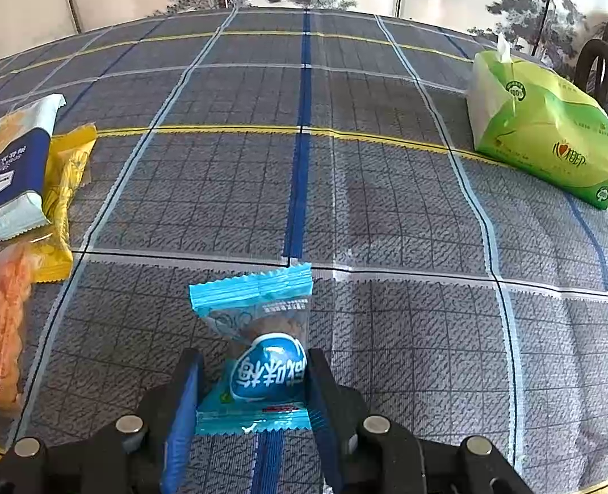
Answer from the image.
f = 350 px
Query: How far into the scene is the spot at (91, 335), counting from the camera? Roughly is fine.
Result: roughly 0.12 meters
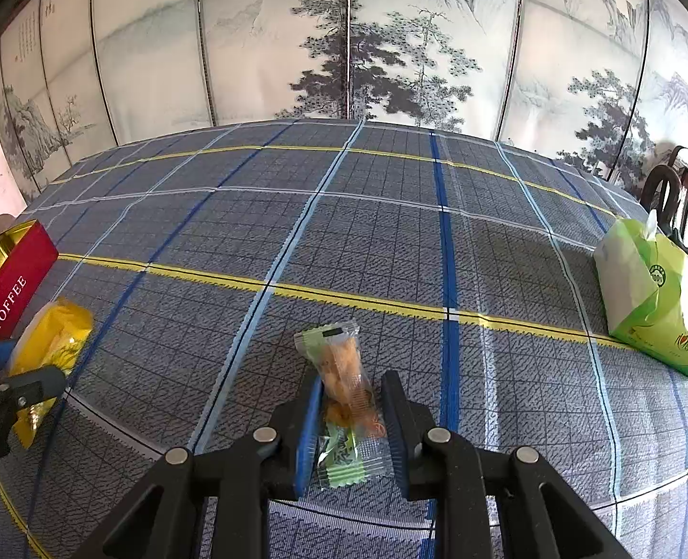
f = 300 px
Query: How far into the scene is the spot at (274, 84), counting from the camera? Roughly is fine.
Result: roughly 0.76 meters
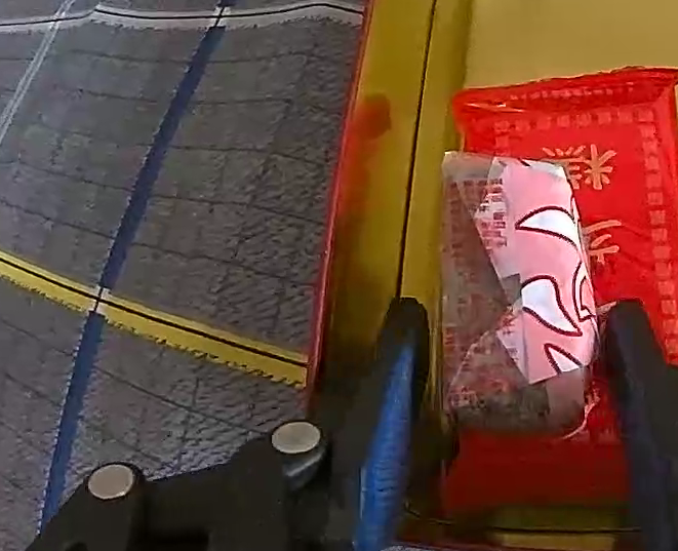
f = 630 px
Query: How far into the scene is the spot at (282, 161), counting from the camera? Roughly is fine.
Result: roughly 0.19 meters
